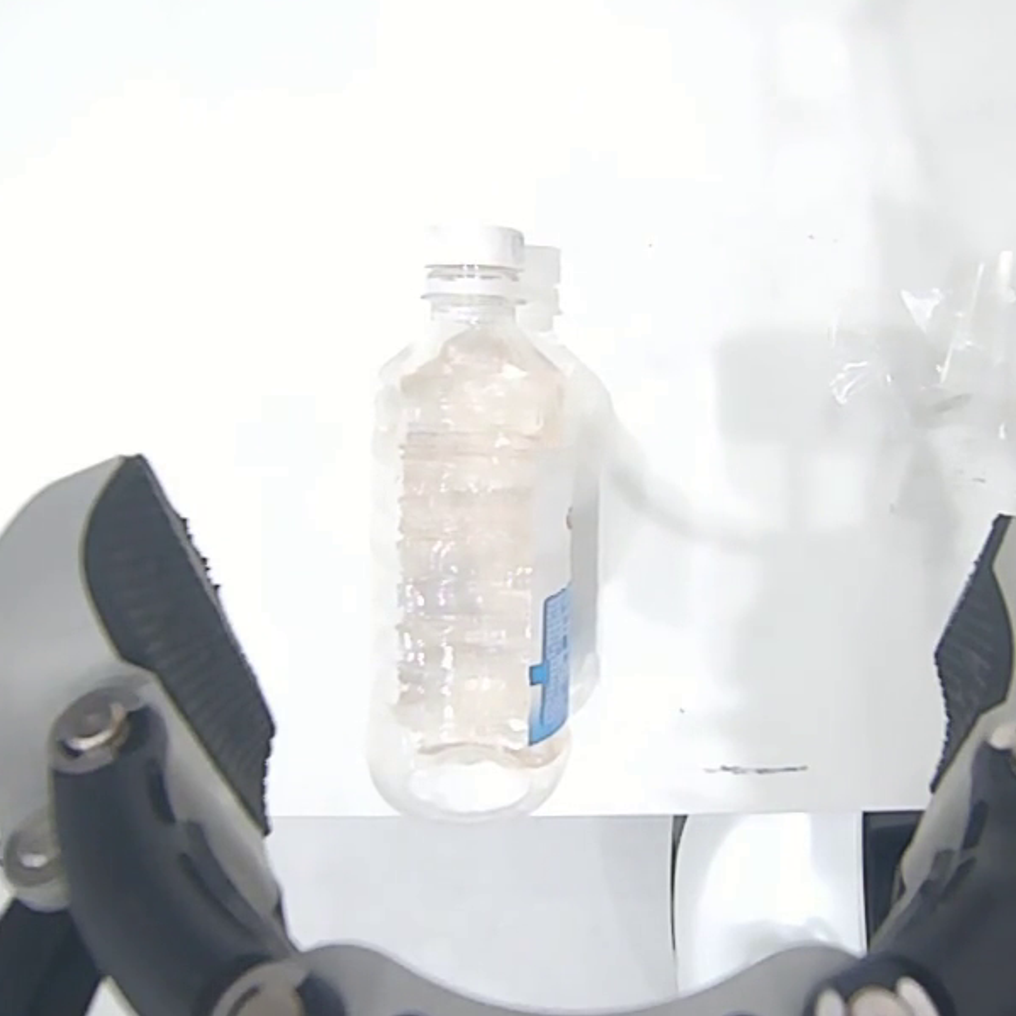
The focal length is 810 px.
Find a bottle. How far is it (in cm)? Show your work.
Position in the image: (467, 411)
Opposite edges: (468, 816), (473, 228)
Size in the image = √((473 − 468)² + (816 − 228)²) = 588 px
Real size ≈ 17.6 cm
Depth = focal length × real size ÷ size in the image = 810 × 17.6 ÷ 588 = 24.2 cm
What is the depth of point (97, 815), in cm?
7.5
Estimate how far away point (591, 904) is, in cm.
106.6
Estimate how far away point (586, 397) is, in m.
0.28
